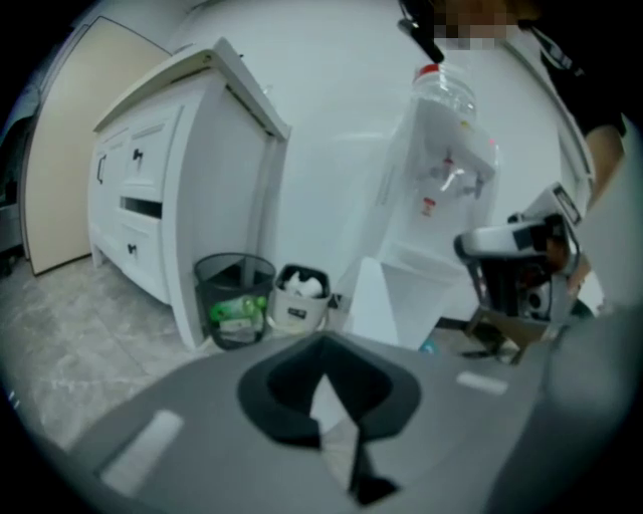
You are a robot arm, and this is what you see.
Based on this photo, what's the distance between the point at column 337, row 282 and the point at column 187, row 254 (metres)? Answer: ~0.605 metres
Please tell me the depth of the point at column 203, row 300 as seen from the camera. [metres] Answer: ~0.348 metres
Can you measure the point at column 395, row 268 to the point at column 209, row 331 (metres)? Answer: ~0.605 metres
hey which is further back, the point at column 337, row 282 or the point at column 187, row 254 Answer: The point at column 337, row 282
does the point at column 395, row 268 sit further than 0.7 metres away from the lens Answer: No
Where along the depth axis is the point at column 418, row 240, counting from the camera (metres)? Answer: ~0.348 metres
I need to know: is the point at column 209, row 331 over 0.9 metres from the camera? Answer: No
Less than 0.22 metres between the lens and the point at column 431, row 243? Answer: No
